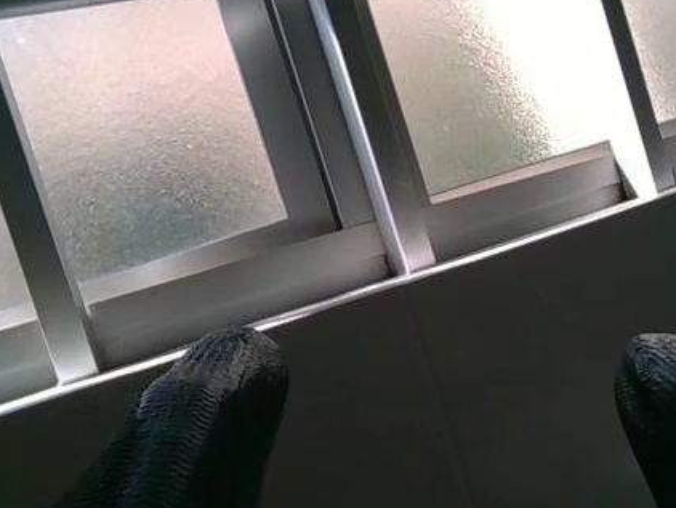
Operator: closer one? the spot at pixel x=170, y=165 / the spot at pixel x=474, y=12
Robot: The closer one is the spot at pixel x=170, y=165.
Operator: From where this photo was taken, how far away is the spot at pixel x=60, y=263?
Robot: Maybe 38.7 centimetres.
Operator: How far into the scene is the spot at pixel x=180, y=13, counting from the camera?
Robot: 46.0 centimetres, roughly.
Operator: which is deeper the spot at pixel x=284, y=4 or the spot at pixel x=45, y=366
Robot: I'd go with the spot at pixel x=284, y=4.
Operator: how far away is the spot at pixel x=24, y=58 from the camera in this shot
Robot: Somewhere near 42.3 centimetres.
Operator: Could you work out the distance between the spot at pixel x=60, y=263 and the spot at pixel x=24, y=58?
Robot: Around 13.3 centimetres, point to point.
